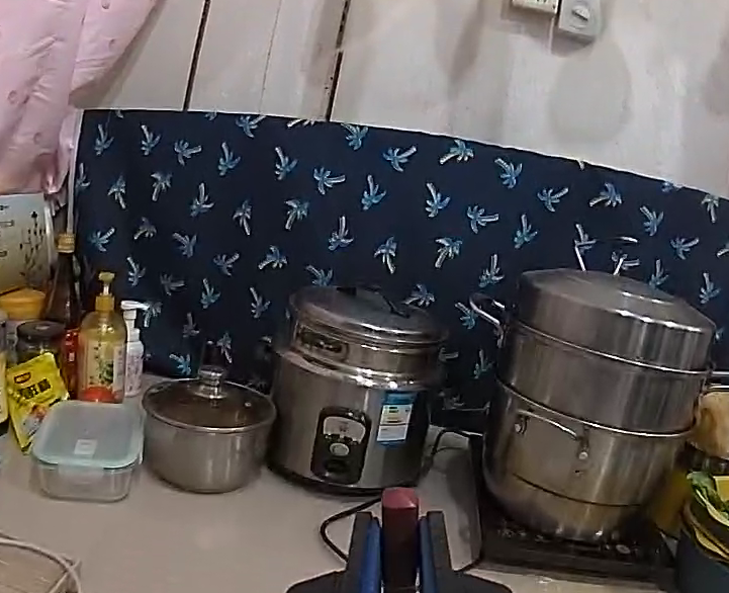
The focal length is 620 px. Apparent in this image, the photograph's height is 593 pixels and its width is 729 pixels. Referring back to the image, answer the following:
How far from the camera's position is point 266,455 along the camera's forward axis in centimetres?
85.6

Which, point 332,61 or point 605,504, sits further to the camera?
point 332,61

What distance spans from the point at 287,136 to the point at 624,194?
581 millimetres

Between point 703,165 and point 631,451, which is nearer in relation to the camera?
point 631,451

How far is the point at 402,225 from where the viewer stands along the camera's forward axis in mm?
1040

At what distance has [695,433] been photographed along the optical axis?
819 mm

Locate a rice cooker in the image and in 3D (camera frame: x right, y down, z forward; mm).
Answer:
[353, 404], at (-15, 140, 804)

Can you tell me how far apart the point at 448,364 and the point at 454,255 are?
19.5 centimetres

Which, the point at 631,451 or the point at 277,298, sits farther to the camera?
the point at 277,298

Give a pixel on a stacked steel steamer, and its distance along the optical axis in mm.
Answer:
[601, 399], 681 mm

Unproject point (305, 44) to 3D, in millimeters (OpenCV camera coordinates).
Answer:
(-115, -483, 1117)

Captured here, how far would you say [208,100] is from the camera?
3.770ft

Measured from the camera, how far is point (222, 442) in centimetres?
78.4

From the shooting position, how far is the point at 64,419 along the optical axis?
0.78 m

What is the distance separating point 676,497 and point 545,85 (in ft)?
2.49

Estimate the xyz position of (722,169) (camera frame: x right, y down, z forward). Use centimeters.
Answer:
(70.7, -27.2, 108.1)

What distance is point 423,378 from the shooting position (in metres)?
0.85

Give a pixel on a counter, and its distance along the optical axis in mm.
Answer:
(216, 571), 631 mm

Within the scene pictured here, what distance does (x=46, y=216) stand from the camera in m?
1.06

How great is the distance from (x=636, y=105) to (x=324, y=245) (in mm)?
651
